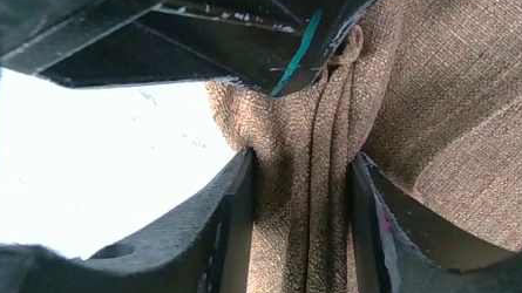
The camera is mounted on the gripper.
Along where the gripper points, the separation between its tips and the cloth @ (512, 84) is 1.2 centimetres.
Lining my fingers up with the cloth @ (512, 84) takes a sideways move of 6.4 centimetres to the right.
